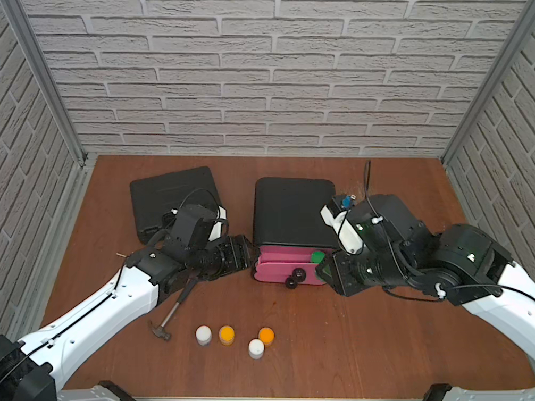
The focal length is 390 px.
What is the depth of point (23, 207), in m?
0.960
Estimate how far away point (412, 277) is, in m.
0.454
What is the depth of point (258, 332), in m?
0.853
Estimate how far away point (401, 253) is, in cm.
46.3
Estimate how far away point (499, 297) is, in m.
0.405
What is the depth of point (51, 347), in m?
0.442
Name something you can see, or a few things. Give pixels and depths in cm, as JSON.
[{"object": "orange paint can", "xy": [266, 334], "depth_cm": 85.3}, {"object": "hammer with black handle", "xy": [161, 331], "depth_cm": 87.2}, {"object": "yellow paint can", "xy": [226, 335], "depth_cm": 84.9}]
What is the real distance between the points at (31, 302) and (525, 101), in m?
1.316
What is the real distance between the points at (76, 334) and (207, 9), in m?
0.758
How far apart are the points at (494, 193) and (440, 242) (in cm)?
73.8
